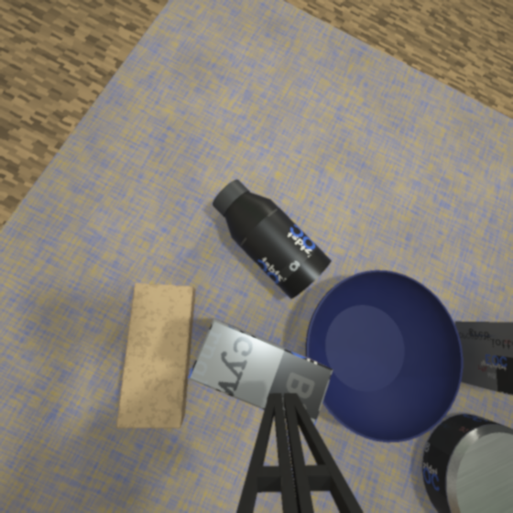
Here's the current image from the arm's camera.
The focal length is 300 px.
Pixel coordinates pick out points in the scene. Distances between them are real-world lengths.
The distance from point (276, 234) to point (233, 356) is 113 millimetres.
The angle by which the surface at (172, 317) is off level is 0 degrees.
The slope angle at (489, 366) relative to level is 90 degrees.
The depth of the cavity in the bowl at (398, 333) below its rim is 33 millimetres.
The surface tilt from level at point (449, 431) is 90 degrees.
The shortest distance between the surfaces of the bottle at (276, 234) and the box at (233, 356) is 36 millimetres.
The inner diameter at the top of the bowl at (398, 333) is 119 millimetres.
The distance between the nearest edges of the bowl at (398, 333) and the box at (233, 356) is 13 millimetres.
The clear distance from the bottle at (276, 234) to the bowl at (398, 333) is 14 millimetres.
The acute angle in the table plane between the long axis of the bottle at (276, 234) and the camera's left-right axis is 45 degrees.
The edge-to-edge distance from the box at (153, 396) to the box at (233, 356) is 10 millimetres.
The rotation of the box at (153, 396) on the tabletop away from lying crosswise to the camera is 87 degrees.
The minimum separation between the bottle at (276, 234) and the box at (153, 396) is 48 millimetres.
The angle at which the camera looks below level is 77 degrees.
